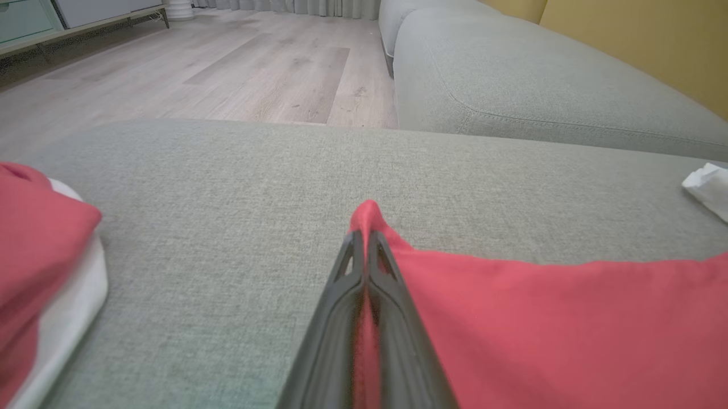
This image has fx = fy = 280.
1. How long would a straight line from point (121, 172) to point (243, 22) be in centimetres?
289.5
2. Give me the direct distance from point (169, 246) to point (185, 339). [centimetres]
5.2
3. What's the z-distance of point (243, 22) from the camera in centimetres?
237.0
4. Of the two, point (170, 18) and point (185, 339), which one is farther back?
point (170, 18)
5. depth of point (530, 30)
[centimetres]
79.6
